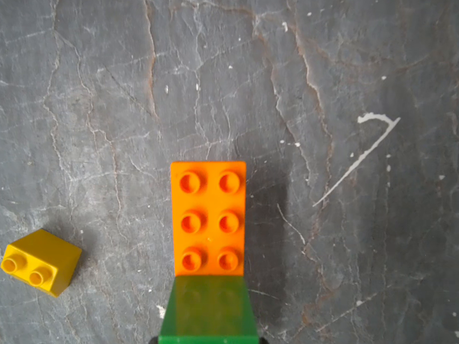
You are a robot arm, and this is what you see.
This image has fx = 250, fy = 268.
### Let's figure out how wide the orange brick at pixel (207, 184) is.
Best guess: 31 millimeters.

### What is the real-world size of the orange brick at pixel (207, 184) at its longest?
About 46 millimeters.

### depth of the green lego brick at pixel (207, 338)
Close to 78 millimeters.

